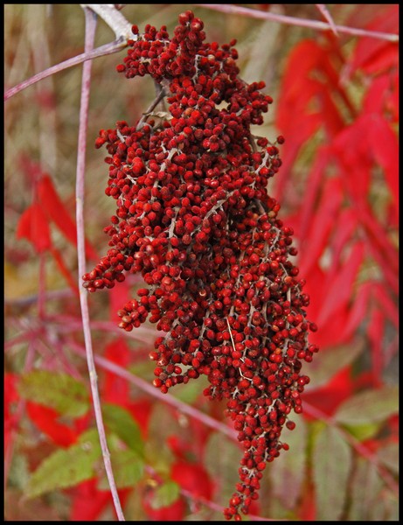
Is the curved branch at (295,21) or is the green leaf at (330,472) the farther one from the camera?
The green leaf.
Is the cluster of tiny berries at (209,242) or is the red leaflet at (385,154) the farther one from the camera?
The red leaflet.
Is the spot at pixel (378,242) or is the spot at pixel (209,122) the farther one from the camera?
The spot at pixel (378,242).
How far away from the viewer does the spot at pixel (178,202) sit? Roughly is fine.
30cm.
